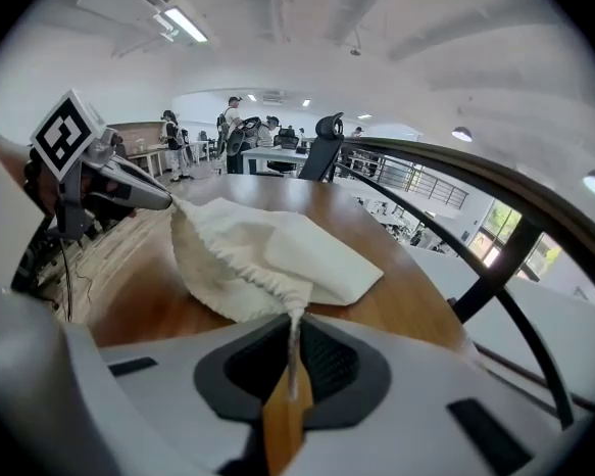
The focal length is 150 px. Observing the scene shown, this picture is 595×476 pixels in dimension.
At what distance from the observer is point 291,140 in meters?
2.694

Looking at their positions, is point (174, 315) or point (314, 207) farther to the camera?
point (314, 207)

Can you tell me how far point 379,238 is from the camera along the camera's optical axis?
0.378m

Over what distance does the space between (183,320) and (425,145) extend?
71.6 centimetres

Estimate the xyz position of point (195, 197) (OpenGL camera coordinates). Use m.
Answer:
(-0.341, 0.136, -0.452)

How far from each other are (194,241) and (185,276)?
4.4cm

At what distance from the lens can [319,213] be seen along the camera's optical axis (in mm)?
450

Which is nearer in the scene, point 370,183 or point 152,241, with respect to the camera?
point 152,241

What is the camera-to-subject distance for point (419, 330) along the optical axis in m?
0.172

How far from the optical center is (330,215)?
45.2 centimetres

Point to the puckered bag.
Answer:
[266,250]

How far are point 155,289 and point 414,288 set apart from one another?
1.419ft

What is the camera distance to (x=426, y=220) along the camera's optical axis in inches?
16.55

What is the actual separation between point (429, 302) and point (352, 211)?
35.7cm

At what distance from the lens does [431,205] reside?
14.369ft

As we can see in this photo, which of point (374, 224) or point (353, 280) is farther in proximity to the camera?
point (374, 224)

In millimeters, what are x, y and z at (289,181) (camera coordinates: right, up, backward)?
(-39, 272, -713)

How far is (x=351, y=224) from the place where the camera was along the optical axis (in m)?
0.422

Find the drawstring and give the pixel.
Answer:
[294,340]
